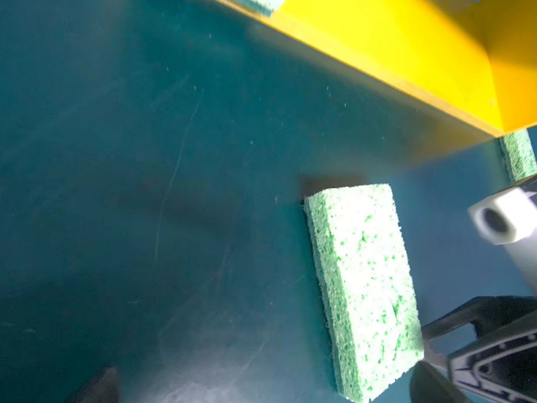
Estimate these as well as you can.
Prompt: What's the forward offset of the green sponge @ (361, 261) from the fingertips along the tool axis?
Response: Roughly 77 millimeters ahead of the tips.

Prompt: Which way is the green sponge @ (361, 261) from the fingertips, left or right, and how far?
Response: Best guess: 59 millimeters right.

